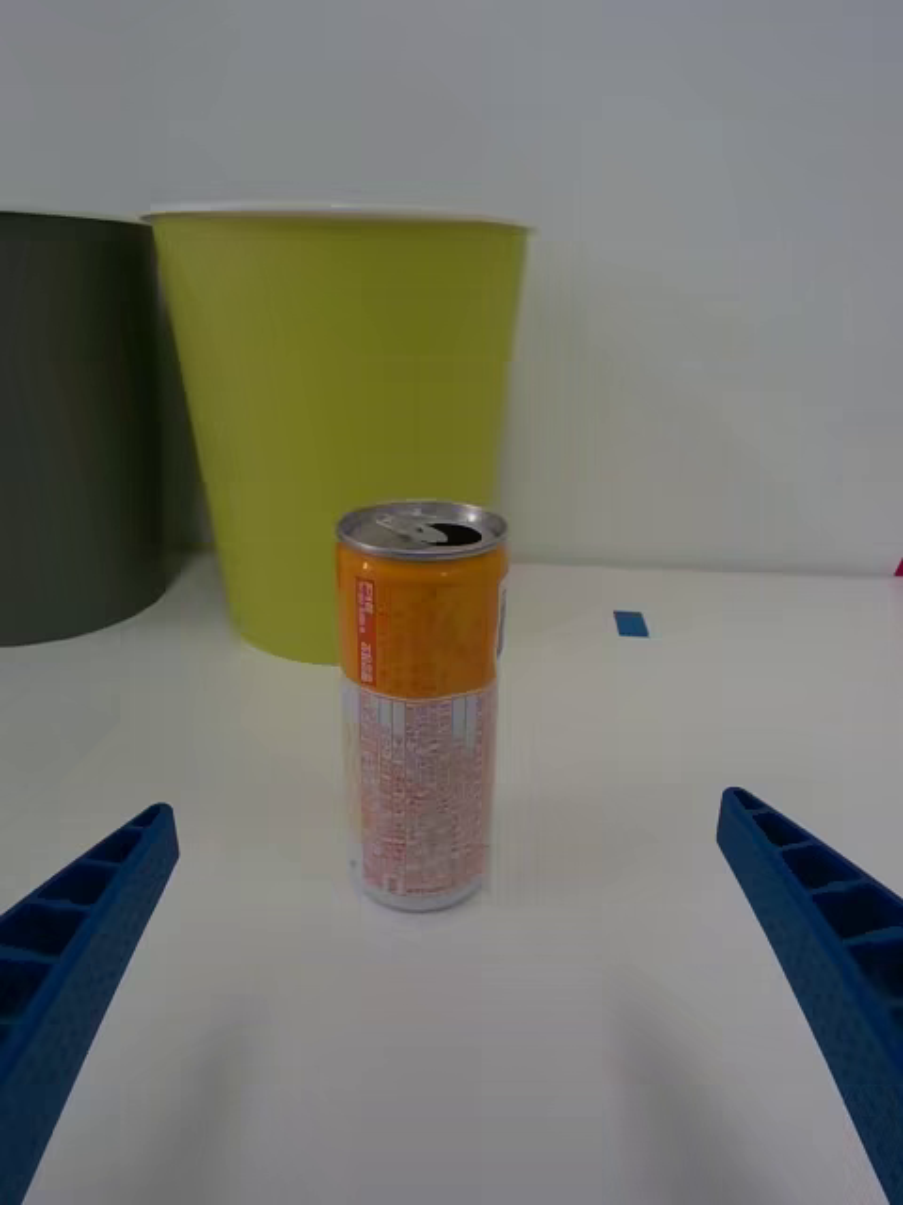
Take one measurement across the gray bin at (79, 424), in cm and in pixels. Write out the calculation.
Real size ≈ 22.5 cm
Edge pixels: (82, 219), (82, 631)
Size in the image = 631 - 219 = 412 px
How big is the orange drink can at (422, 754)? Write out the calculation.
Real size ≈ 13.8 cm
Edge pixels: (422, 501), (422, 910)
Size in the image = 910 - 501 = 409 px
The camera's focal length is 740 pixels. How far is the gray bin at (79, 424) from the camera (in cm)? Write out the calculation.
Depth = focal length · real size / size in the image = 740 · 22.5 / 412 = 40.4 cm
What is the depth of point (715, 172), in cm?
46.1
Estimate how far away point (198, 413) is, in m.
0.381
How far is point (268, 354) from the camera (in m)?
0.337
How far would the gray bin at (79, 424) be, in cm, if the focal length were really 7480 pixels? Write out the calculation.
Depth = focal length · real size / size in the image = 7480 · 22.5 / 412 = 408.5 cm
